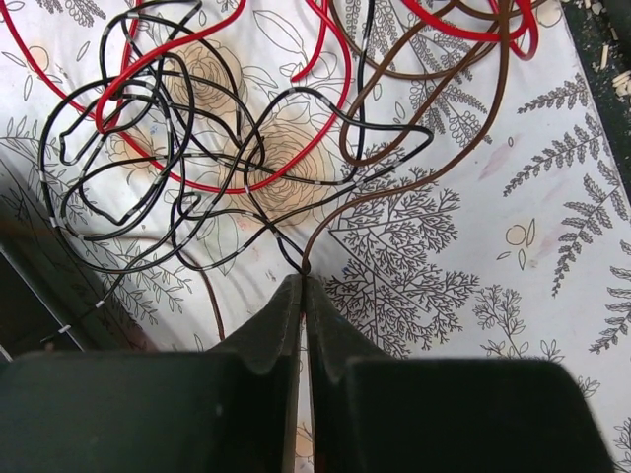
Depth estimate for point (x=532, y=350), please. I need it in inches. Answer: ~5.9 inches
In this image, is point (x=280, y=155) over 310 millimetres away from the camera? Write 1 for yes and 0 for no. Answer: 0
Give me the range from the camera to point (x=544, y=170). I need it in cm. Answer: ~13.3 centimetres
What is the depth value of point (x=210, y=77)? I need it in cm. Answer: ~13.7 centimetres
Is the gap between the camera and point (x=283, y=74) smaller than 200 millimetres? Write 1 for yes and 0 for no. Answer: 1
